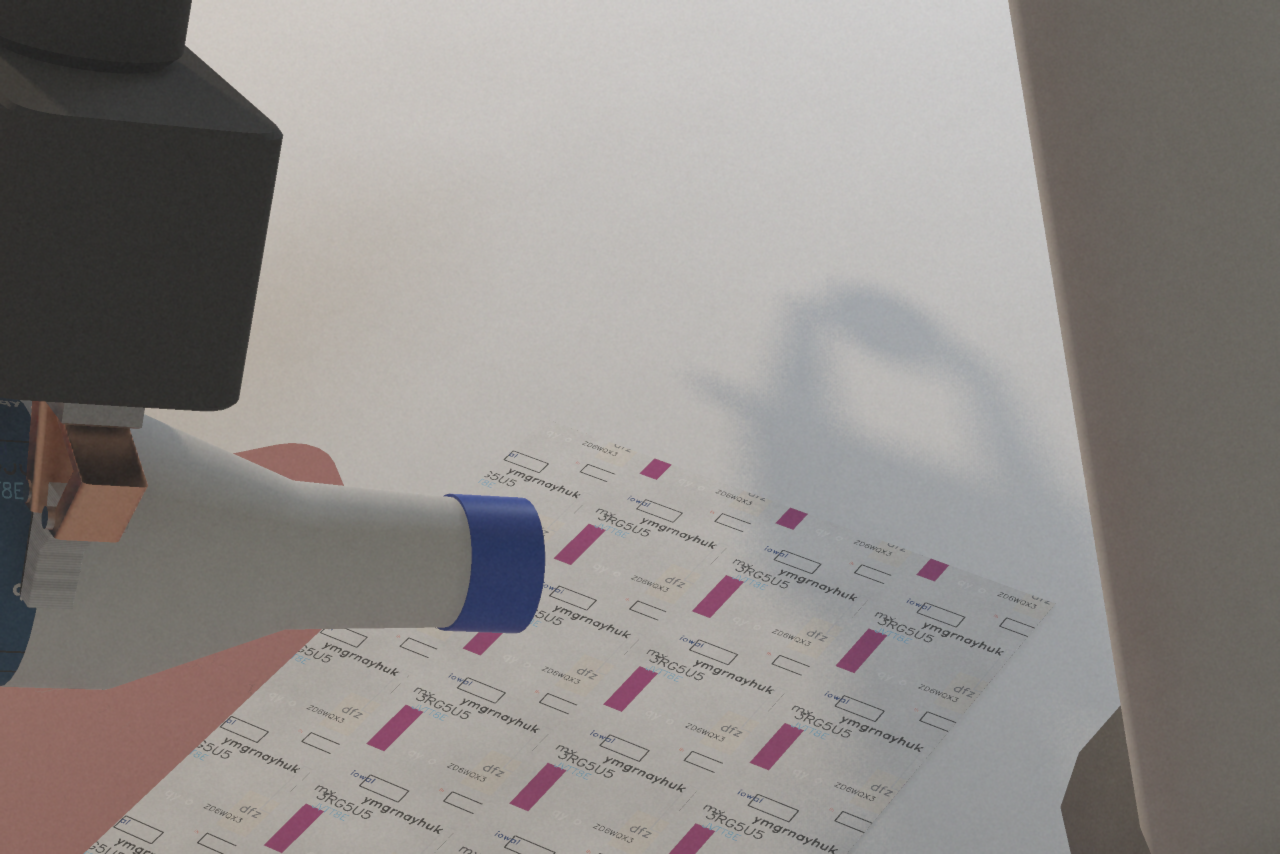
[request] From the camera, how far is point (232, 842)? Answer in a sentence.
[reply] Its depth is about 4.0 ft.
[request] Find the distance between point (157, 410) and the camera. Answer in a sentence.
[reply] Its depth is about 4.6 ft.
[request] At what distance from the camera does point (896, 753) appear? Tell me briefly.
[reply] About 4.1 ft from the camera.
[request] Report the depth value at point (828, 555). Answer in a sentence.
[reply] The depth is 4.4 ft.
